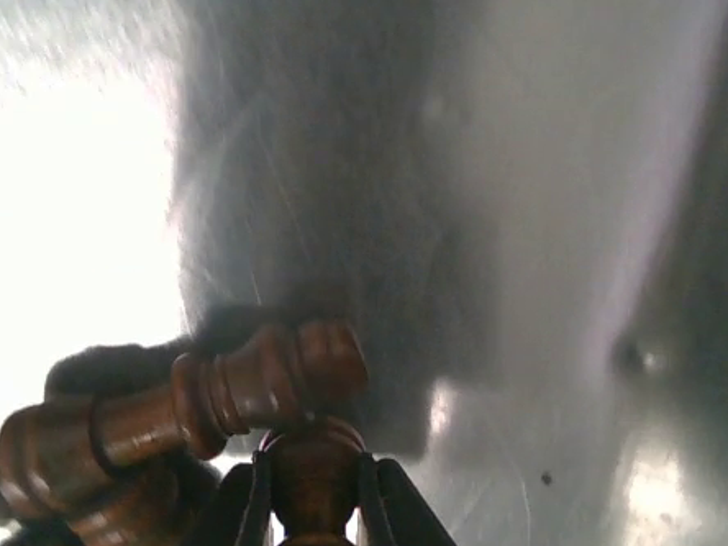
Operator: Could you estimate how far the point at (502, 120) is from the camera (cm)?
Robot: 9.3
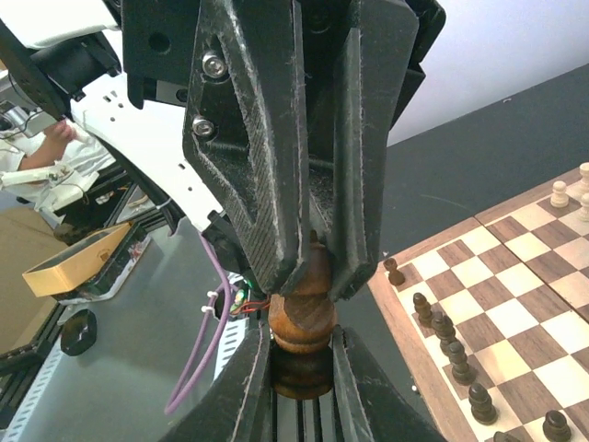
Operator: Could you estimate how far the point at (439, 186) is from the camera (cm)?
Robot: 51.7
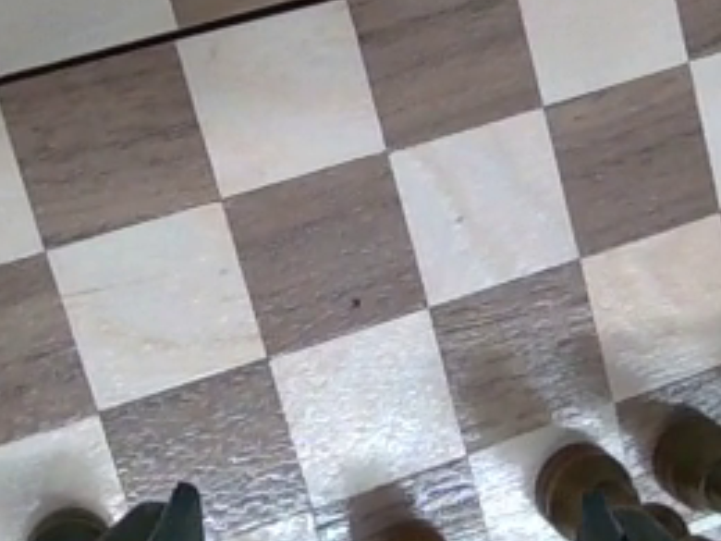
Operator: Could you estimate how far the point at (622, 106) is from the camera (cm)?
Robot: 20.3
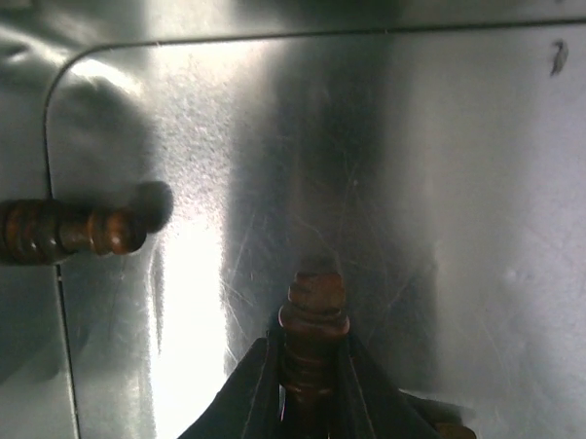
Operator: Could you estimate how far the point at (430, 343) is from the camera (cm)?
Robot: 9.6
